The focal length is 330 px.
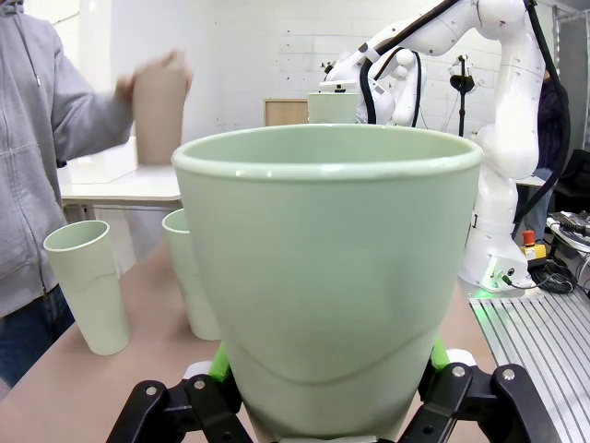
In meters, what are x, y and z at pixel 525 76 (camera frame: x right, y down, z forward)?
(0.491, -0.324, 0.544)

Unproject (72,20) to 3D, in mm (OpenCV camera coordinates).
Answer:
(-2679, -2473, 2790)

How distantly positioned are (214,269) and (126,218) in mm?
2091

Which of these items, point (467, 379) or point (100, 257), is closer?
point (467, 379)

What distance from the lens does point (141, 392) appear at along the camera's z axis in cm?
8.8

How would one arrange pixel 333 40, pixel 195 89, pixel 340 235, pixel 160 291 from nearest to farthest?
pixel 340 235, pixel 160 291, pixel 195 89, pixel 333 40

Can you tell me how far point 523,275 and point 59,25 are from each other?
4839mm

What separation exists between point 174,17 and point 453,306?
2.788 meters

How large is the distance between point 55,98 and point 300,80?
3.198 metres

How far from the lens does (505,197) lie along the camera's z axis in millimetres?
681

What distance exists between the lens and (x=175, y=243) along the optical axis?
13.84 inches

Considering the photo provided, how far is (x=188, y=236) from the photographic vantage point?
0.344m

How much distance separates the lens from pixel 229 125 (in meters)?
3.605

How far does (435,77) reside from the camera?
2.738m

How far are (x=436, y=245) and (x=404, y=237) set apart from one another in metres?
0.010

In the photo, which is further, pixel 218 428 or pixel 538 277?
pixel 538 277

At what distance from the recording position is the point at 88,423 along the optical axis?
26.8cm

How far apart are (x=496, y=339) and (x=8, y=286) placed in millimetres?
962

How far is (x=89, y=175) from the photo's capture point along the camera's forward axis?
1.227m

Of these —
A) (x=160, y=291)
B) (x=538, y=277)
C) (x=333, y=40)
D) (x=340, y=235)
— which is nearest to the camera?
(x=340, y=235)

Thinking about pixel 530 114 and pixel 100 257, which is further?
pixel 530 114

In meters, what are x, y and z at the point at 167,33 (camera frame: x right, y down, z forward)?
(-0.996, -1.497, 2.156)

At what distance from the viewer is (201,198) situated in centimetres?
6.5
